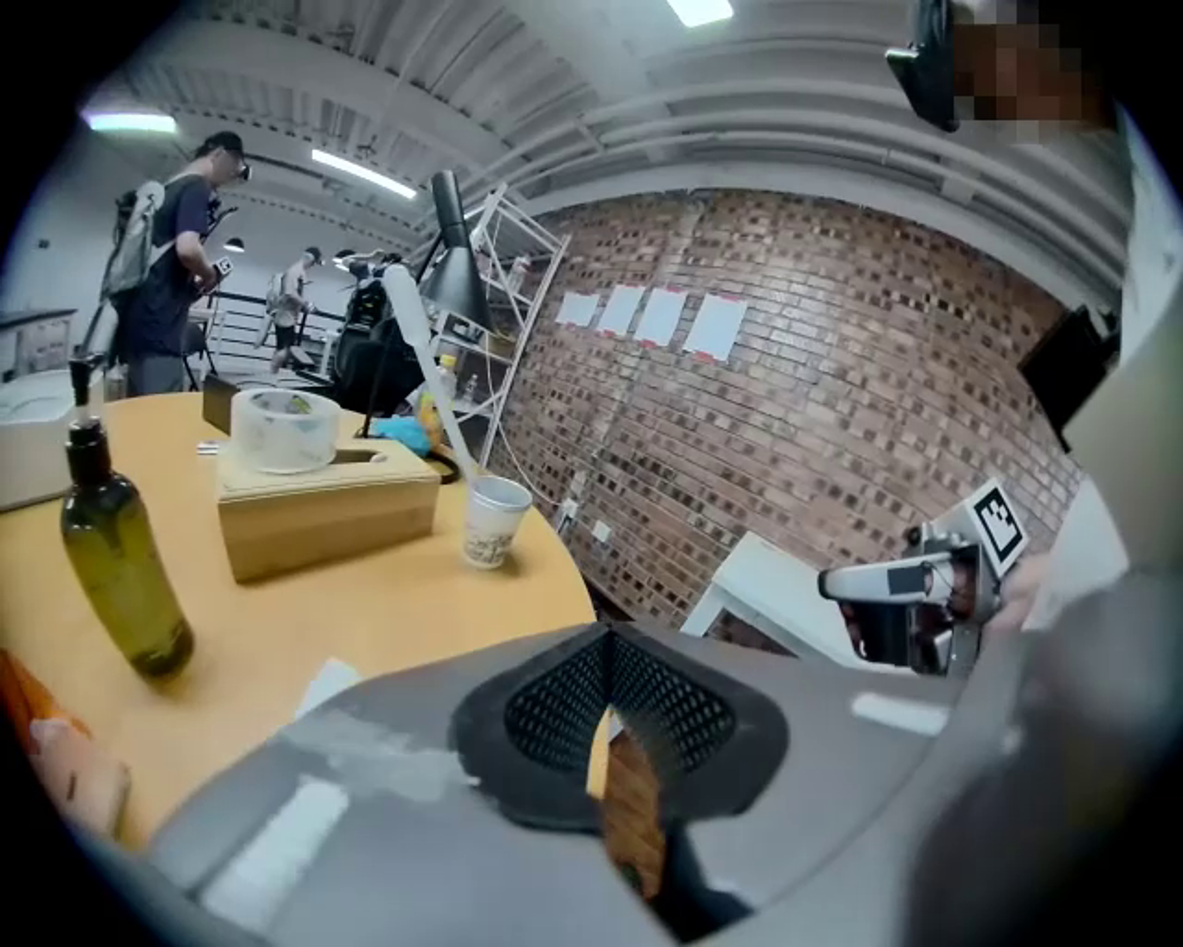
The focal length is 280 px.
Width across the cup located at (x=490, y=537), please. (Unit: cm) 5.7
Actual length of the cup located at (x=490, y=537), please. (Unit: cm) 11.0
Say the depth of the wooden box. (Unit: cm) 23.8
